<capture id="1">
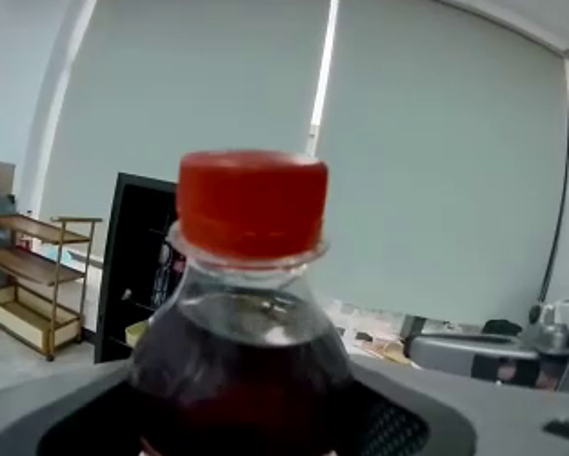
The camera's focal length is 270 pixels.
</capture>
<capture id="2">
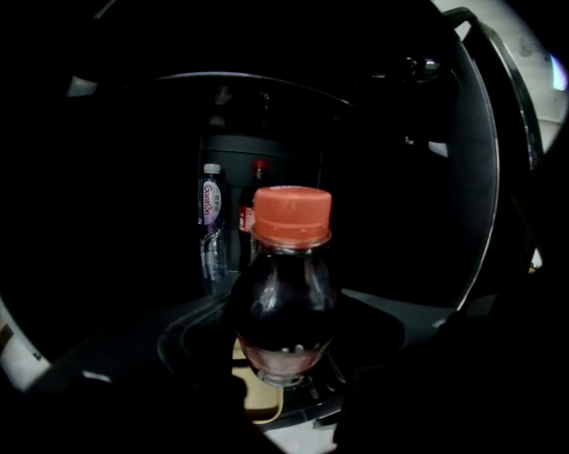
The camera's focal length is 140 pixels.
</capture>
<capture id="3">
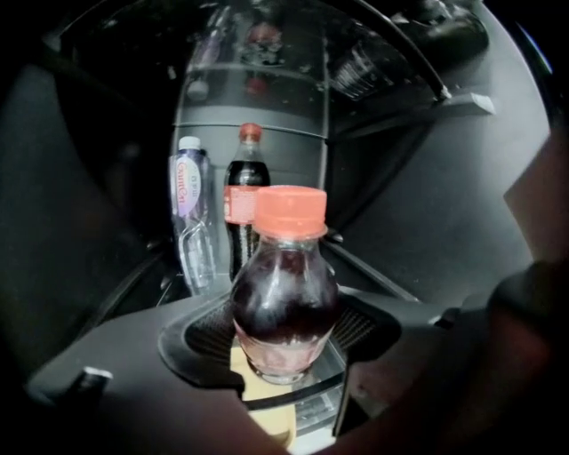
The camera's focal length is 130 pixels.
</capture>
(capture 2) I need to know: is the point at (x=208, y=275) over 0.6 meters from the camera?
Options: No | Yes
No
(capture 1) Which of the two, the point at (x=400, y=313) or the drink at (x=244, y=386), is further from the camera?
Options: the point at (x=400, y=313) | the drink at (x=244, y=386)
the point at (x=400, y=313)
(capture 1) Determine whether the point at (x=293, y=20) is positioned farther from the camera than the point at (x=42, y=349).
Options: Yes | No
Yes
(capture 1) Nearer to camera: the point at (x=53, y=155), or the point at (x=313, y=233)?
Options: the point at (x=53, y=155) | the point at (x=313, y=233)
the point at (x=313, y=233)
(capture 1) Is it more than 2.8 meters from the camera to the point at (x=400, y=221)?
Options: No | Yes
No
